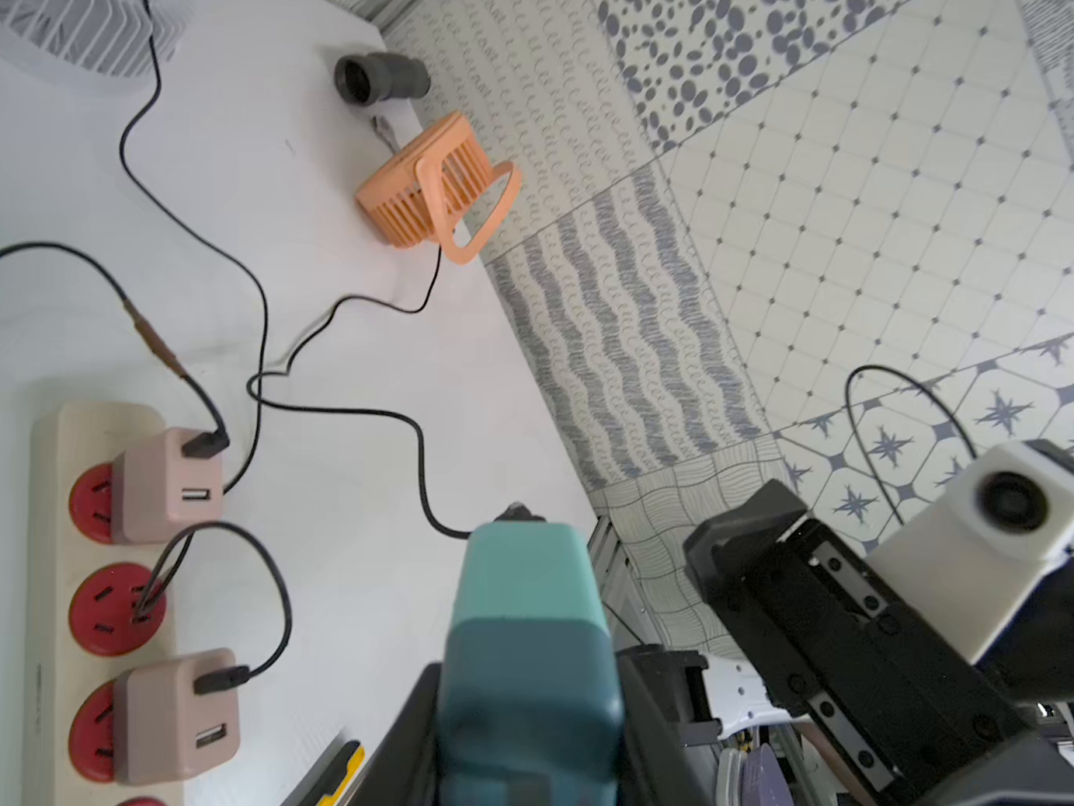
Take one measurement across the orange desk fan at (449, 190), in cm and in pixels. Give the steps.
Real span ≈ 11.9 cm
Edges: (395, 245), (486, 154)
Apparent span = sqrt((486 - 395)^2 + (245 - 154)^2) = 129 px
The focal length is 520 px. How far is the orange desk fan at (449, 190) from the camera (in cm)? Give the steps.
Depth = focal length * real span / apparent span = 520 * 11.9 / 129 = 48.0 cm
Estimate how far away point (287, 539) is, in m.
0.335
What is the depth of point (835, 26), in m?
0.511
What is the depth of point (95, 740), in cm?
20.7
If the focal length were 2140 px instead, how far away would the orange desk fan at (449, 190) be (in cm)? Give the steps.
Depth = focal length * real span / apparent span = 2140 * 11.9 / 129 = 197.4 cm
